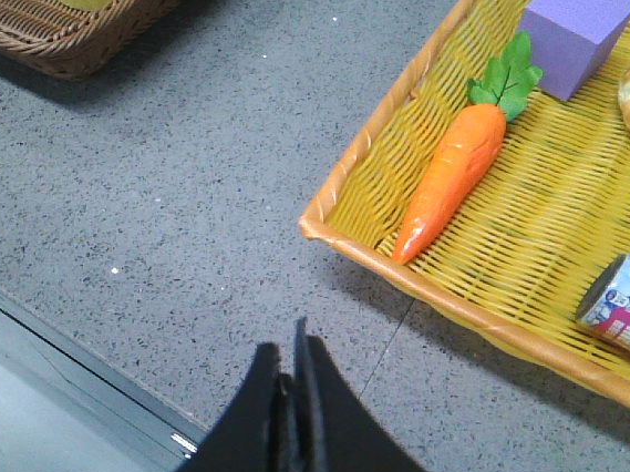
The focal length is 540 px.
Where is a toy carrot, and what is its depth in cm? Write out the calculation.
Pixel: (470, 146)
Opposite edges: (443, 136), (490, 164)
Apparent span = √((490 − 443)² + (164 − 136)²) = 55 px
True span ≈ 3.7 cm
Depth = focal length × true span ÷ apparent span = 540 × 3.7 ÷ 55 = 36.3 cm
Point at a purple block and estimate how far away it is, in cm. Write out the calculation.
Pixel: (576, 20)
Opposite edges: (526, 7), (607, 55)
Apparent span = √((607 − 526)² + (55 − 7)²) = 94 px
True span ≈ 7.4 cm
Depth = focal length × true span ÷ apparent span = 540 × 7.4 ÷ 94 = 42.5 cm
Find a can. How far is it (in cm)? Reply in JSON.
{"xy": [608, 310], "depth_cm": 29.5}
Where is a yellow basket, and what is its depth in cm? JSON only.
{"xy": [509, 269], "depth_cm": 35.3}
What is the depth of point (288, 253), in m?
0.369
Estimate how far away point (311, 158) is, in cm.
41.8
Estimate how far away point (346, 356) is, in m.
0.328
